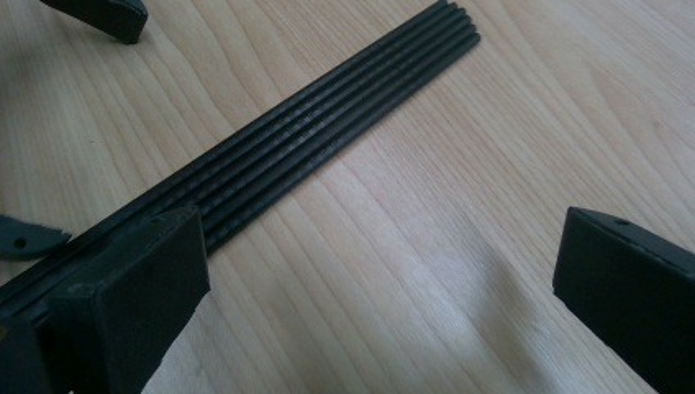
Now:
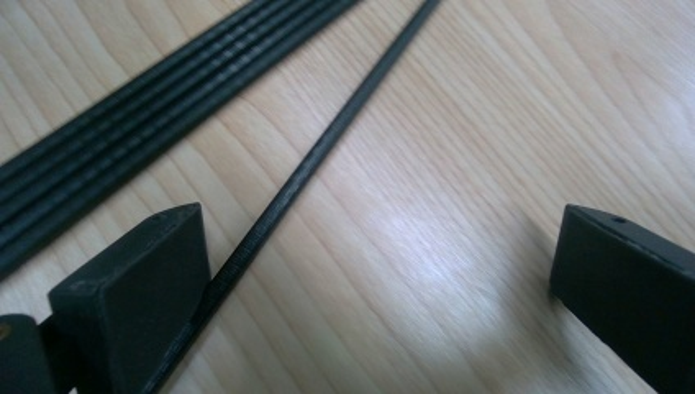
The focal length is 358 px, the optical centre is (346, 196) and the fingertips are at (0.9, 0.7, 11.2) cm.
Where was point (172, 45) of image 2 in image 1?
[268, 101]
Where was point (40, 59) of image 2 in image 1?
[161, 110]
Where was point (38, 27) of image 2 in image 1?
[160, 83]
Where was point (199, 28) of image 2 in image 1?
[290, 89]
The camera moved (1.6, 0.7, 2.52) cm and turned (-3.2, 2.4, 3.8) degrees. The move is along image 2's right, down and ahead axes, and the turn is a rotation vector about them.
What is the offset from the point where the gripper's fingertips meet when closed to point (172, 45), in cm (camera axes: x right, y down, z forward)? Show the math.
Same point in image 1: (268, 101)
Lens distortion: small
Without the rotation = (268, 101) rotated by (3.2, -2.4, -3.8) degrees = (244, 84)
Shift in x = 244 - 172 = 72 px
Pixels from centre = 244 - 346 = -102 px
Depth = (focal length × move right - pixels from centre × move ahead) / shift = (358 × 1.6 - (-102) × 2.52) / 72 = (572.8 - (-257.04)) / 72 = 829.84 / 72 = 11.5 cm
Right of the camera = (x - centre x) × depth / focal length = (172 - 346) × 11.5 / 358 = -5.6 cm
Down from the camera = (y - centre y) × depth / focal length = (45 - 196) × 11.5 / 358 = -4.9 cm
Offset = (right, down, depth) - fingertips = (-5.6, -4.9, 11.5) - (0.9, 0.7, 11.2) = (-6.5, -5.6, 0.3) cm
Would closing now pinch that exact spot? no
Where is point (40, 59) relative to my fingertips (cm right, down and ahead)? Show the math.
Same point in image 1: (161, 110)
Lens distortion: small
Without the rotation = (161, 110) rotated by (3.2, -2.4, -3.8) degrees = (132, 100)
Shift in x = 132 - 40 = 92 px
Pixels from centre = 132 - 346 = -214 px
Depth = (focal length × move right - pixels from centre × move ahead) / shift = (358 × 1.6 - (-214) × 2.52) / 92 = (572.8 - (-539.28)) / 92 = 1112.08 / 92 = 12.1 cm
Right of the camera ≈ -10.5 cm
Down from the camera ≈ -4.7 cm
Offset = (right, down, depth) - fingertips = (-10.5, -4.7, 12.1) - (0.9, 0.7, 11.2) = (-11.4, -5.4, 0.9) cm
Would closing now pinch that exact spot? no
